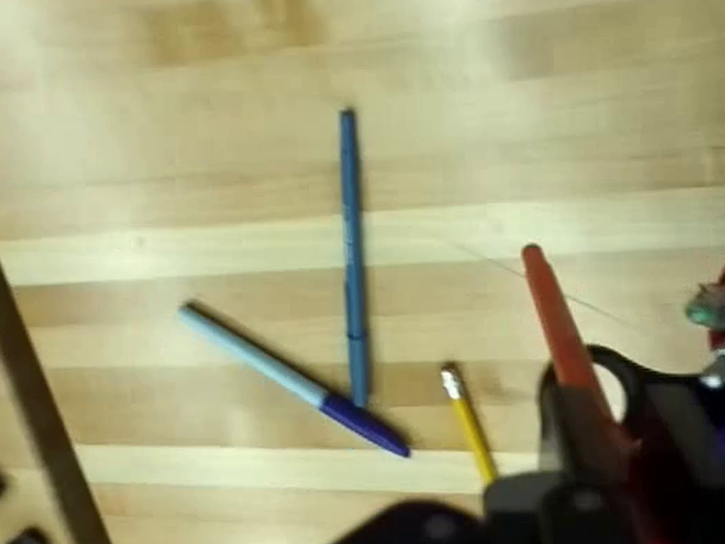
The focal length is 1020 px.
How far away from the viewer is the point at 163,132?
1.674 feet

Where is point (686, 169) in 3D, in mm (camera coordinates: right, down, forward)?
(135, -43, 418)

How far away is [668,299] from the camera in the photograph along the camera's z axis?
445 mm

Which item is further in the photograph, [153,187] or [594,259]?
[153,187]

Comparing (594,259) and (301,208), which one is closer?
(594,259)

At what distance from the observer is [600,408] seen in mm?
153

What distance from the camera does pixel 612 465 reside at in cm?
13.5

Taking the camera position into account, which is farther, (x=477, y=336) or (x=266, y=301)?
(x=266, y=301)

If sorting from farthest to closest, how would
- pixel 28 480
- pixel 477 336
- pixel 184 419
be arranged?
1. pixel 28 480
2. pixel 184 419
3. pixel 477 336

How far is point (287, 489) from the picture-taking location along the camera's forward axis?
0.577 metres

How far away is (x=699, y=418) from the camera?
150mm

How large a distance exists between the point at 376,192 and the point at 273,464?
7.17 inches

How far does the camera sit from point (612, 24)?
408 millimetres

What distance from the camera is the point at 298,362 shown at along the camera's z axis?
21.18 inches

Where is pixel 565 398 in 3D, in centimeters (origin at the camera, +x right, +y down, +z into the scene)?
(3.2, 2.0, 15.8)

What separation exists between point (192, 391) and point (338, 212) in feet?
0.498

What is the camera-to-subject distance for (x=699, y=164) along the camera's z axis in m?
0.416

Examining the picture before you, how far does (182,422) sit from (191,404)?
0.015 m

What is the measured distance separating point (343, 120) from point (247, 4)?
2.54 inches

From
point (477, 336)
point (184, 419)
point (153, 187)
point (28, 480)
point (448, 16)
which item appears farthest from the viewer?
point (28, 480)

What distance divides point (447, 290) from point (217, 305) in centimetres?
12.9

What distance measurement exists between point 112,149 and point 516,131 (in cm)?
20.8

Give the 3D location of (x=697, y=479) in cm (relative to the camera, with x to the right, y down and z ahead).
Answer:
(4.6, 2.8, 13.5)
